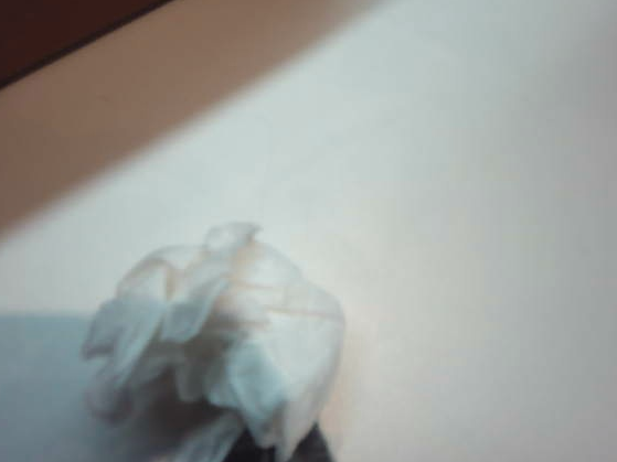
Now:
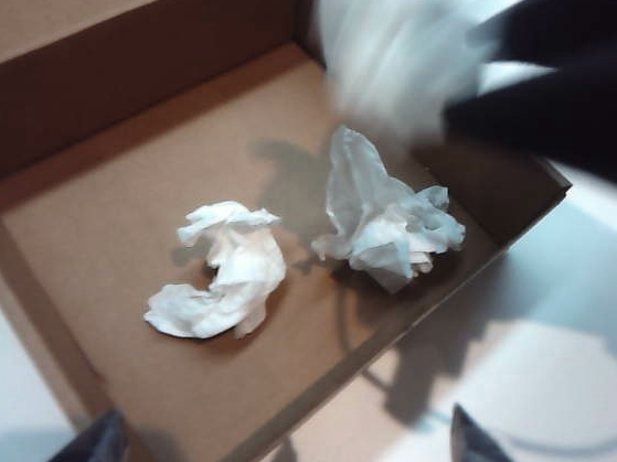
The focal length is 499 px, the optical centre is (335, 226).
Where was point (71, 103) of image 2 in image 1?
out of view
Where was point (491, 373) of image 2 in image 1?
[328, 73]
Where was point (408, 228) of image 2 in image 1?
out of view
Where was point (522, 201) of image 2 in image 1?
out of view
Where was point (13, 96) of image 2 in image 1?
out of view
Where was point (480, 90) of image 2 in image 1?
out of view
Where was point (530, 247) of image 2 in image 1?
out of view
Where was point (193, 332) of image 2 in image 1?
out of view
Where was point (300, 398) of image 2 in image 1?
out of view
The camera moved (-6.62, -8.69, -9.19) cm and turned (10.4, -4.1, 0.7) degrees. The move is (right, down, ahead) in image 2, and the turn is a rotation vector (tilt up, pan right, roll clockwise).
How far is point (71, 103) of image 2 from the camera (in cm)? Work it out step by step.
In image 1: out of view, so can't triangulate
Depth ≈ 24.2 cm
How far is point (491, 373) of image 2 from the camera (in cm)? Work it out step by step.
In image 1: (328, 73)
Lens distortion: small
Without the rotation = (328, 73) rotated by (-10.4, 4.1, -0.7) degrees = (362, 168)
Disparity in y = 168 - 373 = -205 px
Pixels from centre = 168 - 226 = -58 px
Depth = (focal length · move down - pixels from centre · move ahead) / disparity = (499 · (-8.69) - (-58) · (-9.19)) / (-205) = (-4336.31 - 533.02) / (-205) = -4869.33 / (-205) = 23.8 cm
